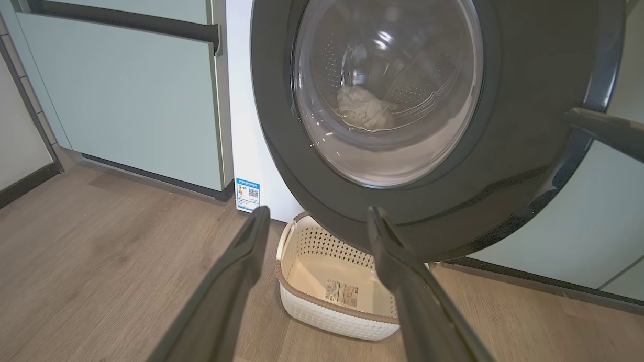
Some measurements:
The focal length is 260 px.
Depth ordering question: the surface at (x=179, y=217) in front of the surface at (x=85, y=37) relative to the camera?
no

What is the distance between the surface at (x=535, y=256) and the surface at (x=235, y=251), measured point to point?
Straight-line distance, the surface at (x=535, y=256) to the surface at (x=235, y=251): 81.7 cm.

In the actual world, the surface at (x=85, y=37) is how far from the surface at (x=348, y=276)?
The 3D distance between the surface at (x=85, y=37) and the surface at (x=348, y=276) comes to 83.2 cm.

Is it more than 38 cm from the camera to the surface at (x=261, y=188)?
yes

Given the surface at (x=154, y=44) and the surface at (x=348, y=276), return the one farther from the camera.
In terms of distance to the camera, between the surface at (x=154, y=44) and the surface at (x=348, y=276) the larger belongs to the surface at (x=348, y=276).

